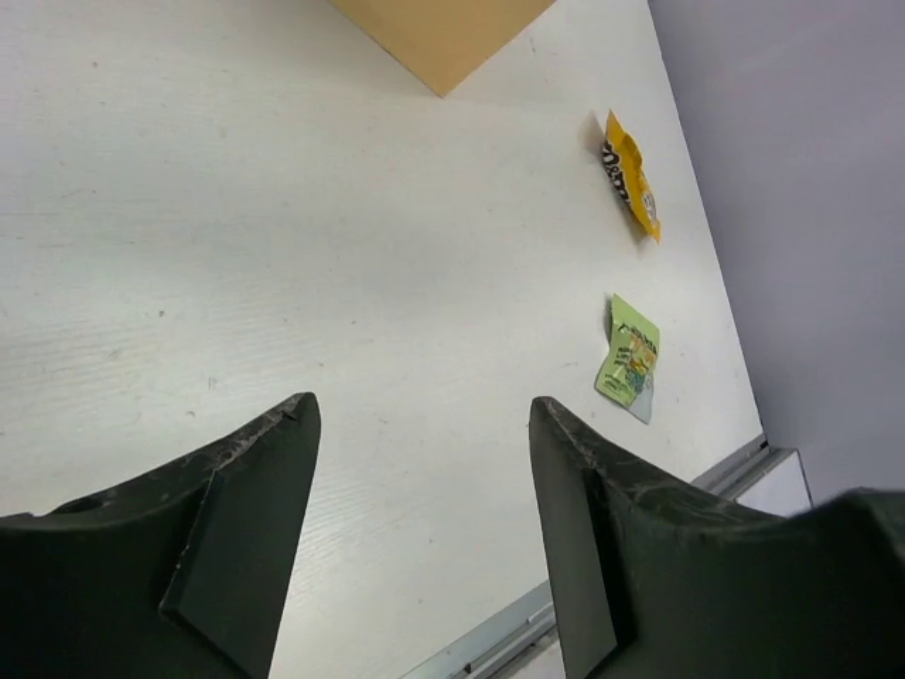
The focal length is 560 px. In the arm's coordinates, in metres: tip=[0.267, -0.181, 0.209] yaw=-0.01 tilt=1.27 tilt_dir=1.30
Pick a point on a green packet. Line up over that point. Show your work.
Green packet: pixel (627, 374)
Spot straight below the gripper: (202, 455)
Error right in the picture ≈ 0.373 m
Error up in the picture ≈ 0.099 m
Picture right, in the arm's axes = (cos(yaw), sin(yaw)) = (cos(-0.01), sin(-0.01)) = (1.000, -0.010)
Picture up, in the arm's axes = (-sin(yaw), cos(yaw)) = (0.010, 1.000)
Move = error right · picture right + error up · picture up = 0.373 · (1.000, -0.010) + 0.099 · (0.010, 1.000) = (0.374, 0.095) m
Target = tip + move = (0.267, -0.181) + (0.374, 0.095) = (0.641, -0.086) m
Distance to move = √(0.374² + 0.095²) = 0.386 m
Already lined up (within 0.02 m)? 0.386 ≥ 0.02, so no
